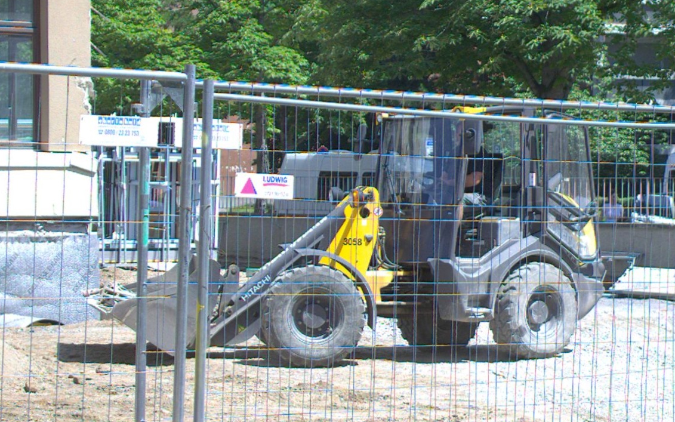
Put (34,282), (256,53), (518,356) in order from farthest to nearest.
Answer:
(256,53)
(34,282)
(518,356)

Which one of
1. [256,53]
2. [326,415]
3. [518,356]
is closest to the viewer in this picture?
[326,415]

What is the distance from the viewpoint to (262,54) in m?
47.0

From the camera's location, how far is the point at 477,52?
41140mm

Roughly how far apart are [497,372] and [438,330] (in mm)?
2345

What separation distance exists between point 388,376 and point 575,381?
5.54ft

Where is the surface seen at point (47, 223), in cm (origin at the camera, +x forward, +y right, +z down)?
(2864, -403, 17)

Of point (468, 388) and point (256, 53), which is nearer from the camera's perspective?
point (468, 388)

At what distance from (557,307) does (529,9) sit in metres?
18.2

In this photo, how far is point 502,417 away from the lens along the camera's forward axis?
49.8 ft

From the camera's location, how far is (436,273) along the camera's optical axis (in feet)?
65.2

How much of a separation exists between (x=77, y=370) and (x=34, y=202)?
10901 mm

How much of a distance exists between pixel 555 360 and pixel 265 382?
12.1ft

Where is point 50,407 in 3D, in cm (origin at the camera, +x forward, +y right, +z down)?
(1482, -207, 141)

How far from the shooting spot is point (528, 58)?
134 ft

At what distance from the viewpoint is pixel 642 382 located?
58.4 feet

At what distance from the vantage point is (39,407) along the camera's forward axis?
49.7ft

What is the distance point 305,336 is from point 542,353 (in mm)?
2402

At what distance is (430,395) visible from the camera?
1680cm

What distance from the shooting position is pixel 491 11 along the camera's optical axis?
3706cm

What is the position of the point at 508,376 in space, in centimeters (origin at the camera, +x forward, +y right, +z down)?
(1817, 153, 146)

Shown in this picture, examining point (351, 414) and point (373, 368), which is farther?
point (373, 368)

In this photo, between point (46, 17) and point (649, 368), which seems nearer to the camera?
point (649, 368)
